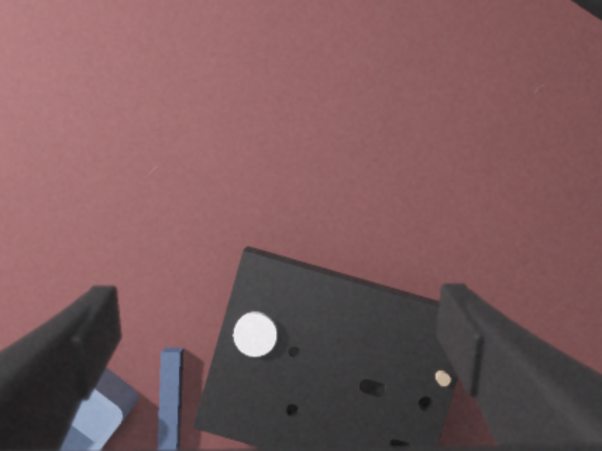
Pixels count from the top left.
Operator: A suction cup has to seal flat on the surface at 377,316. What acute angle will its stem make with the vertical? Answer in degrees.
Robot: 0
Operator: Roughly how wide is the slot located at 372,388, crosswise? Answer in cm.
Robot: 1.2
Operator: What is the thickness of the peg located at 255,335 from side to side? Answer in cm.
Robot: 3.5
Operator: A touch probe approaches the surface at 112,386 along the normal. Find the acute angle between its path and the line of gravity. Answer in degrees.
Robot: 90
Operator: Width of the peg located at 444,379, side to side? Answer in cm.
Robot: 1.0
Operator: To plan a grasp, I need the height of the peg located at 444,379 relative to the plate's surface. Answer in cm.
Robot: 0.8
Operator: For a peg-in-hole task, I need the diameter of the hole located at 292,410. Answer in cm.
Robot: 1.1
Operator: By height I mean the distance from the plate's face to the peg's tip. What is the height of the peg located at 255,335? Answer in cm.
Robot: 0.7
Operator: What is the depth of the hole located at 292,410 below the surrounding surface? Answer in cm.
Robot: 1.3
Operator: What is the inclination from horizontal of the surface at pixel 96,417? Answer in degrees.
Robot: 0
